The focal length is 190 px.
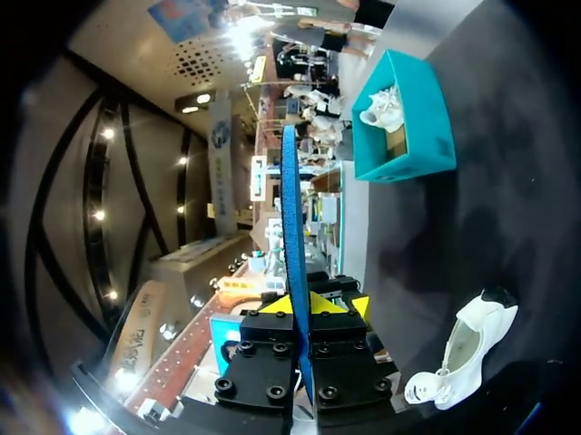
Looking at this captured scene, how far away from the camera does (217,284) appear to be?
504.4 centimetres

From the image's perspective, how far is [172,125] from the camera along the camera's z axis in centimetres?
461.2

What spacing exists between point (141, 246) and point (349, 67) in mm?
6687

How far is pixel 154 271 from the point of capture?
398.8cm

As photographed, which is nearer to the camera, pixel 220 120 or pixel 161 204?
pixel 161 204

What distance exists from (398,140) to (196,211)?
7.195 m

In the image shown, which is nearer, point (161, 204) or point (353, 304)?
point (353, 304)

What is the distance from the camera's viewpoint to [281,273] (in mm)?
1541

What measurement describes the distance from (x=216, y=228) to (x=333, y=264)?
6.313 m

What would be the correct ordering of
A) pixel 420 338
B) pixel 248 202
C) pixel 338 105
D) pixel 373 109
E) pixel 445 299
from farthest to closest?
pixel 248 202
pixel 338 105
pixel 373 109
pixel 420 338
pixel 445 299

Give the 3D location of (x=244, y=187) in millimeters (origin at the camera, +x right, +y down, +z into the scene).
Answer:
(-2199, -1334, 6803)

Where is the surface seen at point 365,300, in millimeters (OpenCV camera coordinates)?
(68, 86, 191)

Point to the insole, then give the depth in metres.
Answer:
(289, 218), 0.084 metres

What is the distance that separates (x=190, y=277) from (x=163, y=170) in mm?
3354

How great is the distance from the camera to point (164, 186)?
15.409 feet

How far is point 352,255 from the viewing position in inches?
54.16

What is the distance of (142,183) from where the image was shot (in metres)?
3.802

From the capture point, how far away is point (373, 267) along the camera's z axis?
82.7 cm
